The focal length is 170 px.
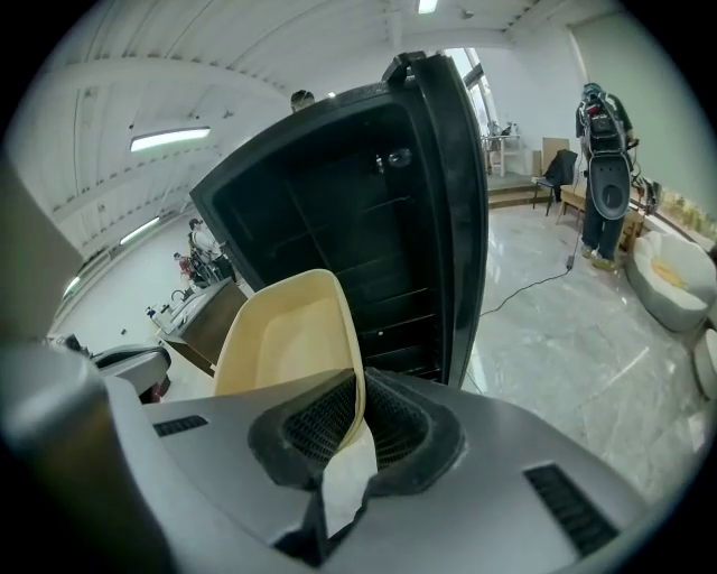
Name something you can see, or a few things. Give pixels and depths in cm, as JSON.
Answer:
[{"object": "container", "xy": [290, 342], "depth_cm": 16.6}]

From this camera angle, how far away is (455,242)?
0.216 m

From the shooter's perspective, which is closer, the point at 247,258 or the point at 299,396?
the point at 299,396

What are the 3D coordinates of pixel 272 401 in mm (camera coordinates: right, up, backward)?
(-36, -48, -57)

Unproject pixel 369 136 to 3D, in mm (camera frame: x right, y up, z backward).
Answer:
(13, 221, -204)

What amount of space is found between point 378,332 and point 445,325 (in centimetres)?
18.7

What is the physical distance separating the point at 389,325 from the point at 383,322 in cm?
2.0

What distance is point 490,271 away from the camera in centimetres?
119.4

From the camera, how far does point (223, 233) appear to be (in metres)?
0.232

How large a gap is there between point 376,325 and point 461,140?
1.387 feet

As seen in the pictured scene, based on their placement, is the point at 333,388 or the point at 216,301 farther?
the point at 216,301

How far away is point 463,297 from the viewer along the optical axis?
0.269m

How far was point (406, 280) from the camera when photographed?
0.381m

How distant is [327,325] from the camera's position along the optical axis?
6.60 inches

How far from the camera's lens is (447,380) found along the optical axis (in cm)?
50.7

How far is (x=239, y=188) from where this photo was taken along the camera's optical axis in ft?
0.714

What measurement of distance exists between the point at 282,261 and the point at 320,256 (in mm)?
83

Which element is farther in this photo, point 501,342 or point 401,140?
point 501,342
